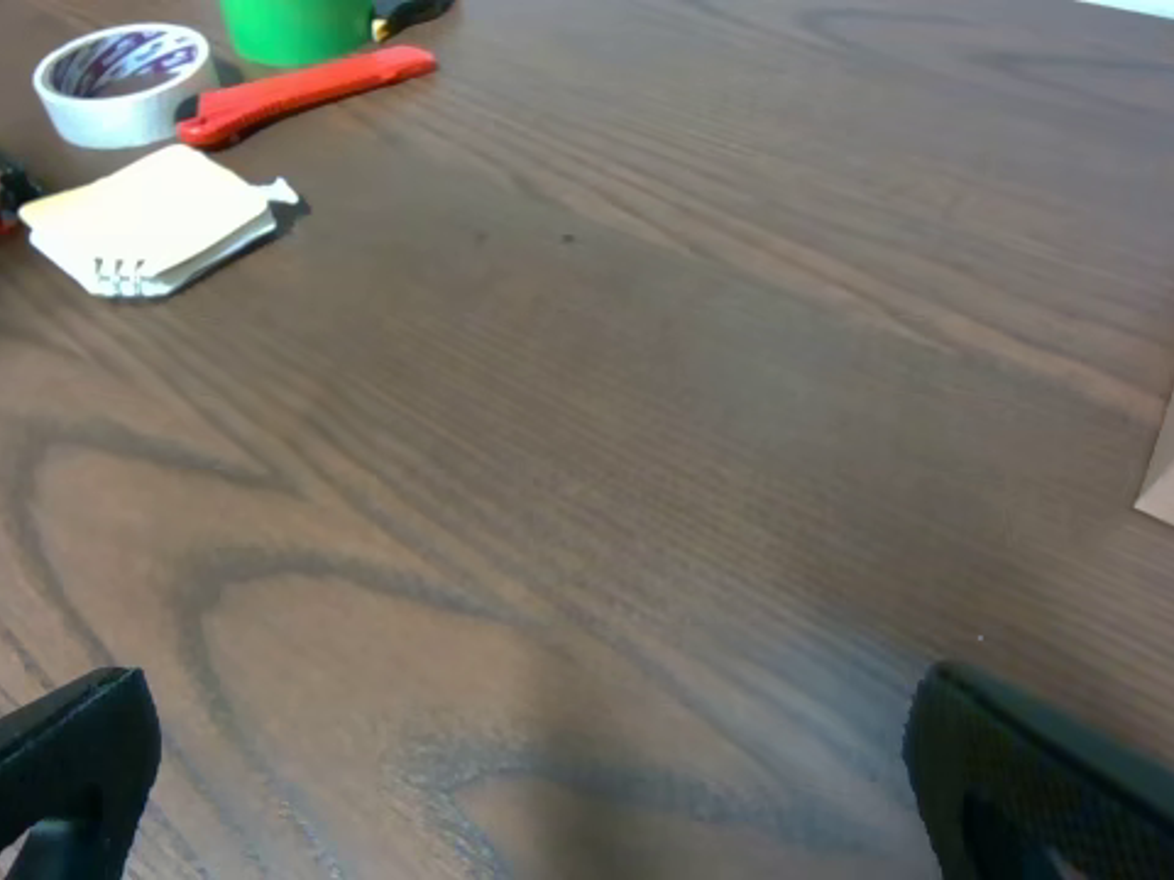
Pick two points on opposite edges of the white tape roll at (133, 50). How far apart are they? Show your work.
Actual size ≈ 8.4 cm
Edges: (46, 106), (212, 65)
Size in the image = √((212 - 46)² + (106 - 65)²) = 171 px
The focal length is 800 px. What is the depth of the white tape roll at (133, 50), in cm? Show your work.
Depth = focal length · actual size / size in the image = 800 · 8.4 / 171 = 39.3 cm
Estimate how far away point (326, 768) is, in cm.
20.6
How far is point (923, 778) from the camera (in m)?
0.09
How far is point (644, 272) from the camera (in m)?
0.33
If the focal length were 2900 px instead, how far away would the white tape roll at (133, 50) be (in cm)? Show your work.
Depth = focal length · actual size / size in the image = 2900 · 8.4 / 171 = 142.5 cm
